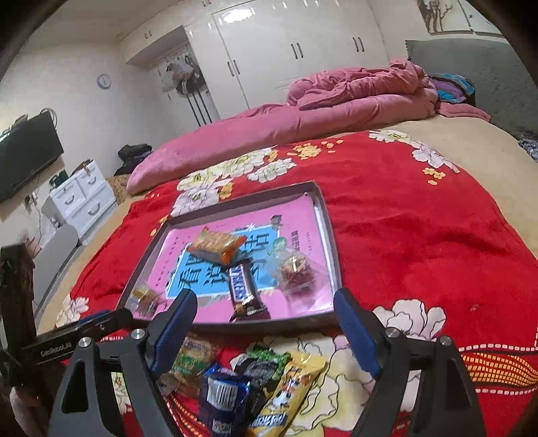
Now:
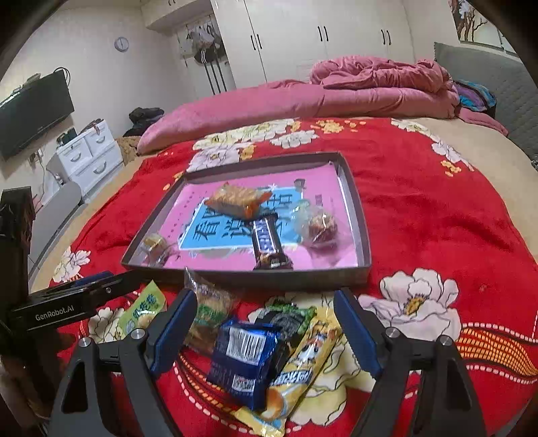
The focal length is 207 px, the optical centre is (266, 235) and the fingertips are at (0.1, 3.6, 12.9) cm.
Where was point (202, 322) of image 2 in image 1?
[186, 371]
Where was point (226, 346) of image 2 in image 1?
[206, 392]
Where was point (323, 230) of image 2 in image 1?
[294, 274]
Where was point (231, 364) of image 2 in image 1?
[211, 409]
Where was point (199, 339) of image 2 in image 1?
[186, 385]
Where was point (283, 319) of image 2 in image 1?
[258, 367]
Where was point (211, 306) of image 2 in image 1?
[193, 356]
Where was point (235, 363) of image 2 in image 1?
[213, 409]
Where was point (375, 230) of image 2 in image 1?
[354, 263]
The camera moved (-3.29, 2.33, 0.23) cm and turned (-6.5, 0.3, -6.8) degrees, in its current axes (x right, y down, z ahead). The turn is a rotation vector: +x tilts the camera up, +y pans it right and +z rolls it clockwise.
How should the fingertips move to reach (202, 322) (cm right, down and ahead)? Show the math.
Same point in image 1: (186, 371)
Lens distortion: too large to triangulate
Estimated depth ≈ 16.0 cm
Right of the camera ≈ -5.5 cm
Down from the camera ≈ 7.5 cm
Offset = (right, down, depth) - fingertips = (-5.5, 7.5, 16.0) - (0.1, 3.6, 12.9) = (-5.6, 3.9, 3.1) cm
Would closing now pinch that exact spot? no
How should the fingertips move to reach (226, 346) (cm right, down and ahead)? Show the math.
Same point in image 1: (206, 392)
Lens distortion: too large to triangulate
Estimated depth ≈ 13.7 cm
Right of the camera ≈ -3.1 cm
Down from the camera ≈ 8.3 cm
Offset = (right, down, depth) - fingertips = (-3.1, 8.3, 13.7) - (0.1, 3.6, 12.9) = (-3.2, 4.7, 0.8) cm
Would closing now pinch that exact spot? no
